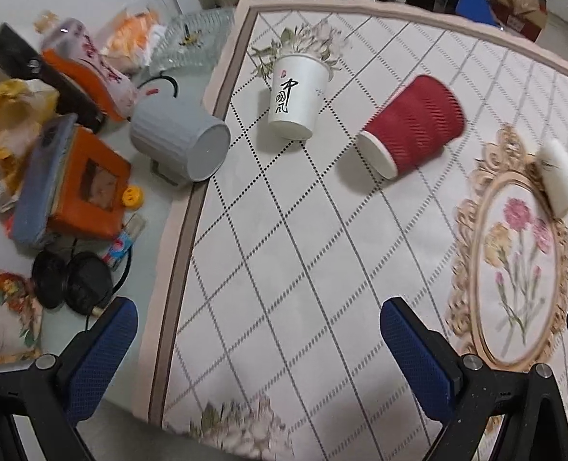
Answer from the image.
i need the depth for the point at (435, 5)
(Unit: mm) Roughly 825 mm from the viewpoint.
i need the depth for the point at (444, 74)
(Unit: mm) Roughly 349 mm from the viewpoint.
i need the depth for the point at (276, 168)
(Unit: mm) Roughly 346 mm from the viewpoint.
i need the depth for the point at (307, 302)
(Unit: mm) Roughly 307 mm from the viewpoint.
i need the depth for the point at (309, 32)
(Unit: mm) Roughly 393 mm from the viewpoint.
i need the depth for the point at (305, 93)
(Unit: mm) Roughly 302 mm from the viewpoint.
